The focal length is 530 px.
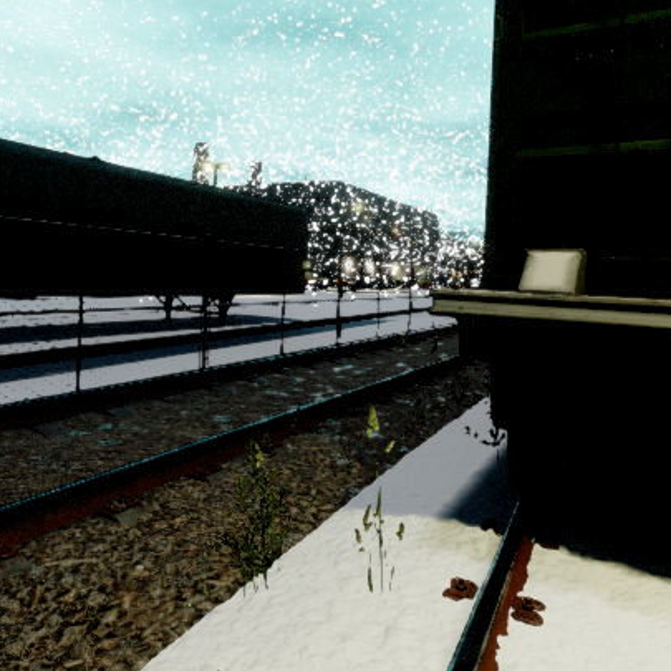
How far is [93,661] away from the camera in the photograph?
2.37m

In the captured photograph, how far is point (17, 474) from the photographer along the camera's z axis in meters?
4.05

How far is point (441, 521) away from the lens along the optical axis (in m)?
3.36

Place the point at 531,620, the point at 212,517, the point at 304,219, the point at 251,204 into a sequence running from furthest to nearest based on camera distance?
the point at 304,219 → the point at 251,204 → the point at 212,517 → the point at 531,620

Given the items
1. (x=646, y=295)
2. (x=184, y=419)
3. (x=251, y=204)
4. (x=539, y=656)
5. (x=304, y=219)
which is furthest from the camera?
(x=304, y=219)

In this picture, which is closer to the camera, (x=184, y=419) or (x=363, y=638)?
(x=363, y=638)

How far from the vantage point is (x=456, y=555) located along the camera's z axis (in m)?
2.89

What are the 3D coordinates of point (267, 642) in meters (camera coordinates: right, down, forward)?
(-0.27, 1.24, 2.38)

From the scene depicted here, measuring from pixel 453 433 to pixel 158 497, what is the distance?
2972mm

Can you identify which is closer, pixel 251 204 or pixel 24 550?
pixel 24 550

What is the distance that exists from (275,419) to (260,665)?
2745mm

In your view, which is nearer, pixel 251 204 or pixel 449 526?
pixel 449 526

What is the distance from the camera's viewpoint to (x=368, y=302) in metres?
32.2

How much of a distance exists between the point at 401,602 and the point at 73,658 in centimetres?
136

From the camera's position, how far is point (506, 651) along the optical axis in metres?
2.20

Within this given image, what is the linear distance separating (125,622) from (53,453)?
7.69 ft

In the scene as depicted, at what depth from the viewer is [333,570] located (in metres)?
2.90

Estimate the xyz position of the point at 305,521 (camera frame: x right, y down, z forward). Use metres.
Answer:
(-0.18, 1.17, 3.63)

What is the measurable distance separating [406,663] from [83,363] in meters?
10.4

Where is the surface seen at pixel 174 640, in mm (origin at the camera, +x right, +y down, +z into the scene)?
(-690, 1306, 2534)

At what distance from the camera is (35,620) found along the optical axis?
2527mm

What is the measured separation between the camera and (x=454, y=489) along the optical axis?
3844 millimetres

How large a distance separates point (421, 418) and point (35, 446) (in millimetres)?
3713
